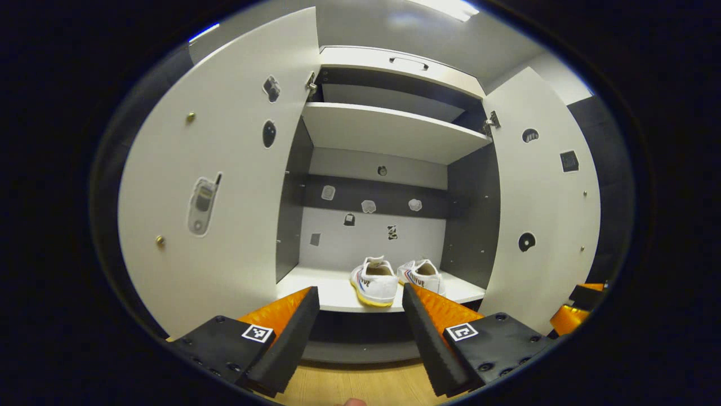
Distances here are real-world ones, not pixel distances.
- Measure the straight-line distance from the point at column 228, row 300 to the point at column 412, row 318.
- 178 mm.
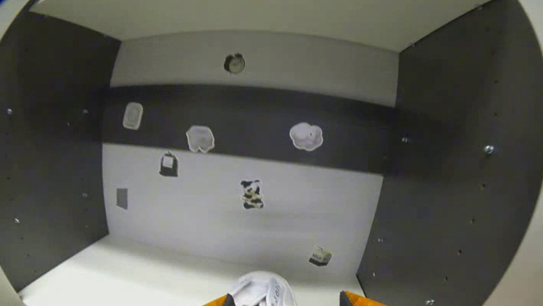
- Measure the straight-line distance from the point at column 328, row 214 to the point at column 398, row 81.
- 278 mm.
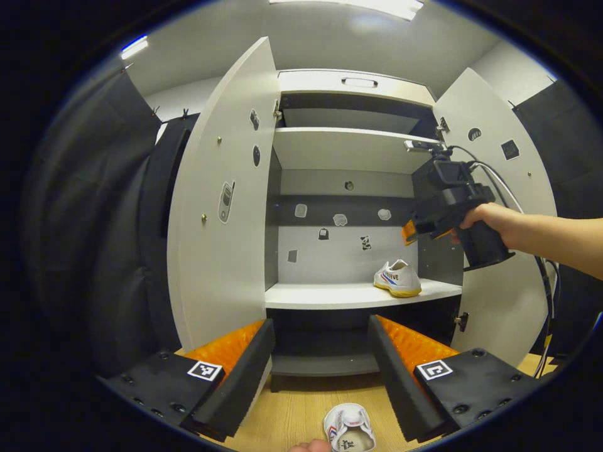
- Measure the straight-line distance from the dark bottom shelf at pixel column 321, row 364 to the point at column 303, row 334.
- 192 mm.
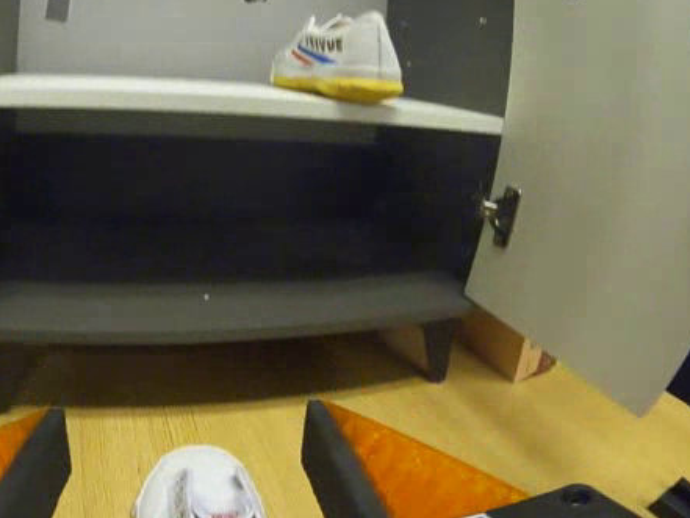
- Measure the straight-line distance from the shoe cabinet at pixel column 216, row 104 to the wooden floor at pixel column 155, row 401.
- 319 mm.
